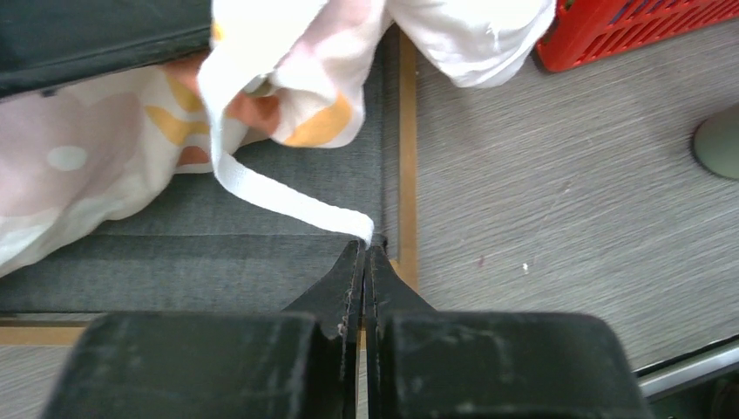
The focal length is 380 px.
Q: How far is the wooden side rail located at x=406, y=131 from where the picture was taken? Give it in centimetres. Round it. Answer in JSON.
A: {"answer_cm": 23}
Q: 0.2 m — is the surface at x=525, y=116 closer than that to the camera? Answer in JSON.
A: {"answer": false}
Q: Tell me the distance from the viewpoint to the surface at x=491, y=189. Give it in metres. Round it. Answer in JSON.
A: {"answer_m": 0.32}
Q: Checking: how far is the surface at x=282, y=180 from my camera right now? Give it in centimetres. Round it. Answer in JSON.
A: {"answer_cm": 25}
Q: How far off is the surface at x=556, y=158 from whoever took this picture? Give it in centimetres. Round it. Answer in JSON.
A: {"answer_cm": 32}
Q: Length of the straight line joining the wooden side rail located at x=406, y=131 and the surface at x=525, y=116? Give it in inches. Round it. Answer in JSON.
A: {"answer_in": 6}
